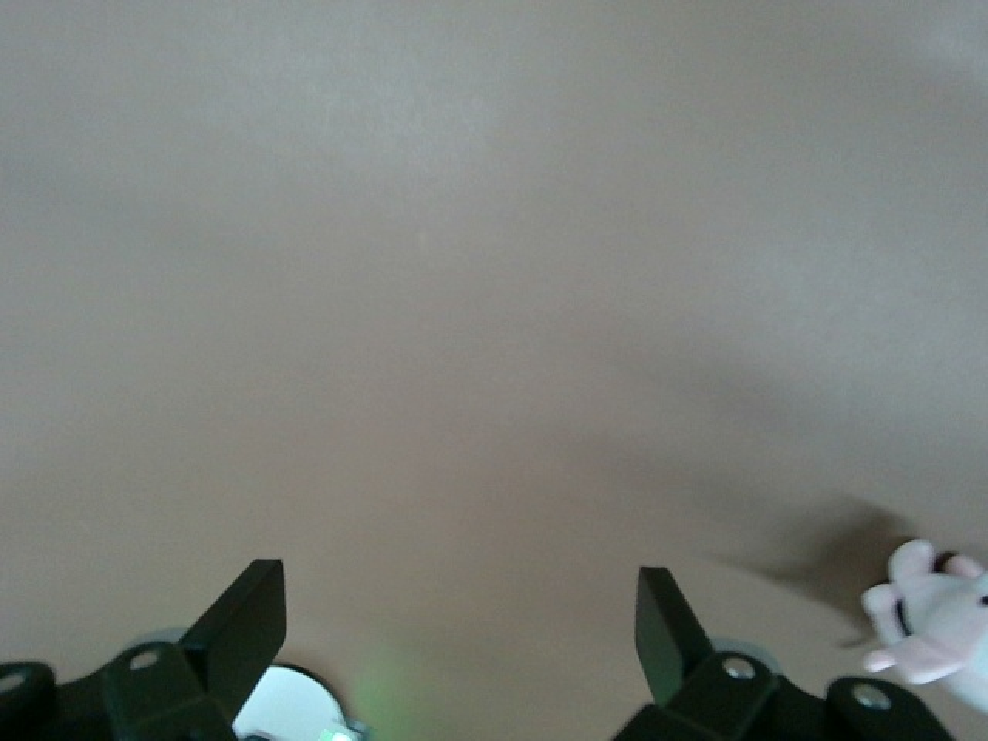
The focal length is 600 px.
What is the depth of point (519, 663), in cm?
64.1
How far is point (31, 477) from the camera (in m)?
0.643
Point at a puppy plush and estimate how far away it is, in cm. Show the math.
Position in the image: (934, 625)
Opposite edges: (924, 539), (924, 684)
Apparent span = 684 - 539 = 145 px
Physical span ≈ 12.9 cm
Depth = focal length × physical span / apparent span = 600 × 12.9 / 145 = 53.4 cm
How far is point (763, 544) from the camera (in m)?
0.583
